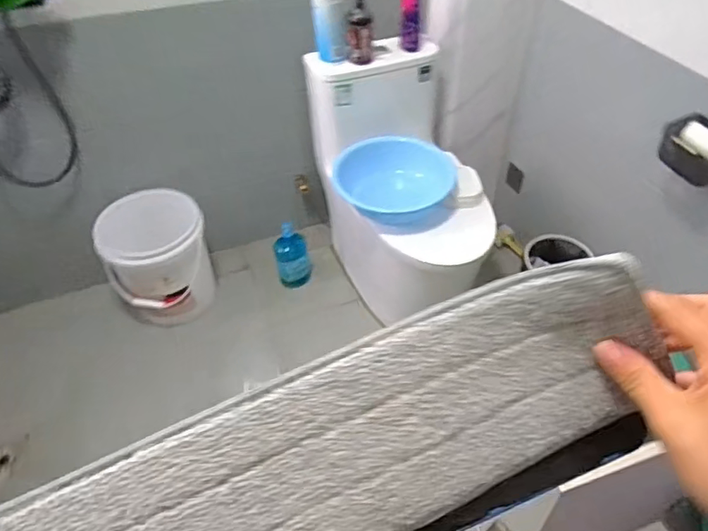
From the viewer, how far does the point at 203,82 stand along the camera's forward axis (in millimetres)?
1496

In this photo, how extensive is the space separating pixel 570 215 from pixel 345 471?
150.3cm

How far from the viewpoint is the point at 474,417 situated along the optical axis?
30.4 centimetres

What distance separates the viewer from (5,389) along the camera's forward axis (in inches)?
56.32

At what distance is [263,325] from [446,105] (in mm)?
858

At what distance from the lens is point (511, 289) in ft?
1.002

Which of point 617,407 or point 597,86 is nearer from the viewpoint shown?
point 617,407

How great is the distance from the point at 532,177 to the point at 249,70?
3.026ft

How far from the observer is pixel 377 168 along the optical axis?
1.401 meters

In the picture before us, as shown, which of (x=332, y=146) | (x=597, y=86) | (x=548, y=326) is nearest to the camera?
(x=548, y=326)

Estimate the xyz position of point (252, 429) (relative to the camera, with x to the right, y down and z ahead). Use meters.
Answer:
(-0.055, 0.090, 0.298)

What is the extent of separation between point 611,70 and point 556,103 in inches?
8.93

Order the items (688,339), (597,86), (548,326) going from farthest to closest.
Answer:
(597,86), (548,326), (688,339)

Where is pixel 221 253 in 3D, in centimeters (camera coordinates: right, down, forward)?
(-41.3, -3.6, 171.3)

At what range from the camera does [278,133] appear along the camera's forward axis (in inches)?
65.20

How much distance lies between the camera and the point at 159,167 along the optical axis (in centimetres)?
153.6

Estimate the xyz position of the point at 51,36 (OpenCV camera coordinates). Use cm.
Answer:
(-66.9, -51.1, 124.2)

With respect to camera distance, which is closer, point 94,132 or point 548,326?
point 548,326

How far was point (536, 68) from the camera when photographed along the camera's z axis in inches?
58.62

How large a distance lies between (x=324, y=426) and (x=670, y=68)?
118.4 cm

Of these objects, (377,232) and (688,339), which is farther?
(377,232)

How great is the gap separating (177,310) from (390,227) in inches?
26.29

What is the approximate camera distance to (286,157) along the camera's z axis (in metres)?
1.699
